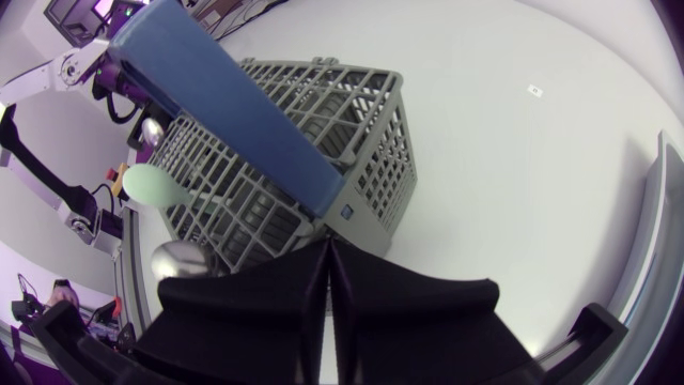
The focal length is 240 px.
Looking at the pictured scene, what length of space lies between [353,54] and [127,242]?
535mm

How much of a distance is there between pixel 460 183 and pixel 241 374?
210 millimetres

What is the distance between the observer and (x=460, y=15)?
30.1cm

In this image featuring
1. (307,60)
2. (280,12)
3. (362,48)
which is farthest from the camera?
(280,12)

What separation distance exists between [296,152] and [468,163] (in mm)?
179

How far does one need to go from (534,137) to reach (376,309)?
0.244 metres

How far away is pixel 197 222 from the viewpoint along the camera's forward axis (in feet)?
0.376

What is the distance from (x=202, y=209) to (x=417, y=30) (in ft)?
1.258

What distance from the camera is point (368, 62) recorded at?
31.9 centimetres

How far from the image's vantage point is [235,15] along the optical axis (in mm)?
954

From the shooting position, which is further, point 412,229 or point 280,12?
point 280,12

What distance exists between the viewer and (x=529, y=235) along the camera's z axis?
0.476ft

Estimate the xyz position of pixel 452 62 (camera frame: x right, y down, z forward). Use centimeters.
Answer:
(15.5, -15.2, 25.9)

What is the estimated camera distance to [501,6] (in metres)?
0.277

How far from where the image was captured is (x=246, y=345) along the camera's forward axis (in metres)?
0.035

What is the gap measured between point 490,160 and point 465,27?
0.250 m

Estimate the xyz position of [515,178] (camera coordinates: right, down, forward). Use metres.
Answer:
(0.163, -0.002, 0.171)

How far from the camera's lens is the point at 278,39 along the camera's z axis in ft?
1.652

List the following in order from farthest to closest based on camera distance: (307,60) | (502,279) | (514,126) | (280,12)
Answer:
(280,12) > (307,60) > (514,126) > (502,279)

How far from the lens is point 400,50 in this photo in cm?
30.7

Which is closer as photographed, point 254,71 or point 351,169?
point 351,169

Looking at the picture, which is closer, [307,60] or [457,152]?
[457,152]

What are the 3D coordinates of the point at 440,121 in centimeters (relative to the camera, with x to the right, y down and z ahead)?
(11.2, -6.1, 22.8)
